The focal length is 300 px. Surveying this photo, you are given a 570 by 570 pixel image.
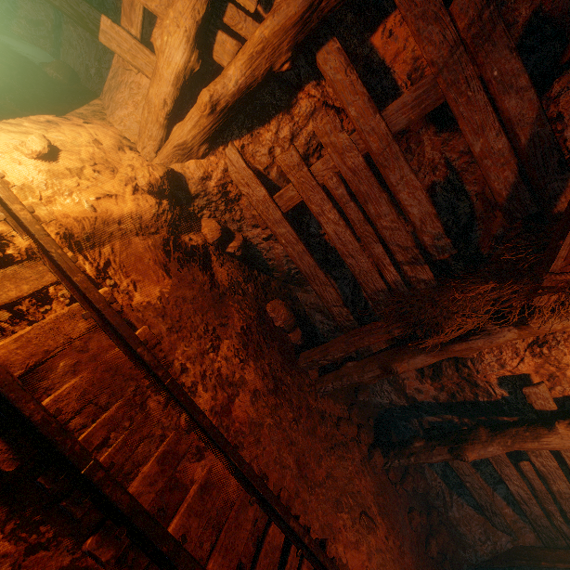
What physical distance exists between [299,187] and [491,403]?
391cm

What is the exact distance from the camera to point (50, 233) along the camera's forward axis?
7.20ft

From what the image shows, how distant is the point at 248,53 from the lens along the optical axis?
2518 millimetres

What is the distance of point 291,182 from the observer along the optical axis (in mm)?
3230

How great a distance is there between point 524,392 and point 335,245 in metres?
2.87

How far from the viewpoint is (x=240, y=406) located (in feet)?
9.13

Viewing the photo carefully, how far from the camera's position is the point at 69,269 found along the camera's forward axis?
6.90 feet

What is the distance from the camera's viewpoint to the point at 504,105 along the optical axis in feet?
7.90

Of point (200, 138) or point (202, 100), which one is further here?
point (200, 138)

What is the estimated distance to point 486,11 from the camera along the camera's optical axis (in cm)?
220

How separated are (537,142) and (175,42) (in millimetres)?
3227

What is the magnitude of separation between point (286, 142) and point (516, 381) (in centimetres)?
410

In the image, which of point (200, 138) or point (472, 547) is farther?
point (472, 547)

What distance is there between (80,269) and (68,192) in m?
0.79

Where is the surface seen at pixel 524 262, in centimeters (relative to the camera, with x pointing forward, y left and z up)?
(264, -211, 20)

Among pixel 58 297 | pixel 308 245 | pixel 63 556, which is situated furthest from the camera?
pixel 308 245

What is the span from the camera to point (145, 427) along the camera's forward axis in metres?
2.12

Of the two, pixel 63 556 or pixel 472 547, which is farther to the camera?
pixel 472 547

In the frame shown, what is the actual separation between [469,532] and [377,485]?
7.45 ft

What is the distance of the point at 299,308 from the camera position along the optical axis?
15.2 ft

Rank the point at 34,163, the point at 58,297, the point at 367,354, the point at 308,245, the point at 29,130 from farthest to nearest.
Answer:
the point at 367,354 → the point at 308,245 → the point at 29,130 → the point at 34,163 → the point at 58,297

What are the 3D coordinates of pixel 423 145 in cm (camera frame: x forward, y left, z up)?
(296, -137, 138)

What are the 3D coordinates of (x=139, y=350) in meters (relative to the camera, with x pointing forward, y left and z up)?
(2.24, 1.11, -0.50)
